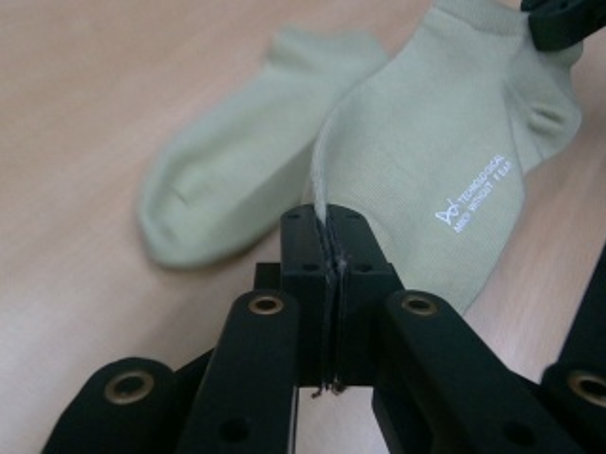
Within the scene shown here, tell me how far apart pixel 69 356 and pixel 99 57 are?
0.170 m

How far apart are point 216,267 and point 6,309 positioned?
0.084m

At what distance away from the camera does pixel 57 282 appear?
0.162m

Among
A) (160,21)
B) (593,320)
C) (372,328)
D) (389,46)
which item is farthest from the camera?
(389,46)

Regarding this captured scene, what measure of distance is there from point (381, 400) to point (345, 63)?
23.1cm

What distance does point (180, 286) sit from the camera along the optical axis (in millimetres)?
172

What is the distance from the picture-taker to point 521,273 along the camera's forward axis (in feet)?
0.677

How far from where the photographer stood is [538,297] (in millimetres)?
201

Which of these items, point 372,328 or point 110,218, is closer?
point 372,328

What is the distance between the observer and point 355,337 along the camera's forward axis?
79 mm

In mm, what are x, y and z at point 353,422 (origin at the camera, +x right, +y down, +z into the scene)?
(19, 75, 157)

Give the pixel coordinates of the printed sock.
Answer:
[447, 140]

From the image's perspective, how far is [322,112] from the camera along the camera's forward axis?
0.779ft

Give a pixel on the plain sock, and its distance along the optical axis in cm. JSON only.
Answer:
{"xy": [239, 161], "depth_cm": 21.0}

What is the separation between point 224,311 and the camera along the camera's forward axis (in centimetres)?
17.0

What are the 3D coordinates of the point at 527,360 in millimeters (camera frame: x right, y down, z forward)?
(98, 58, 184)

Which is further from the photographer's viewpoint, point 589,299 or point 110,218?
point 589,299

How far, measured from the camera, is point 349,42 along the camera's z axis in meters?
0.273

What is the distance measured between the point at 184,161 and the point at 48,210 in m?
0.066
